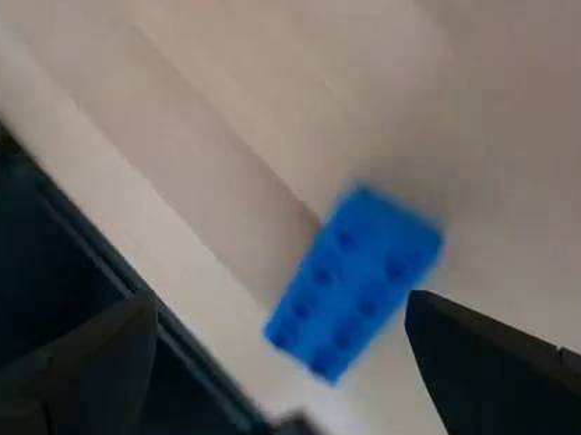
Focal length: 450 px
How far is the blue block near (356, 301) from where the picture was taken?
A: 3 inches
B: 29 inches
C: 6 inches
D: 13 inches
C
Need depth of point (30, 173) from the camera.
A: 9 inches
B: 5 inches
A
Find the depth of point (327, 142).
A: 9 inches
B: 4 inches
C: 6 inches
C
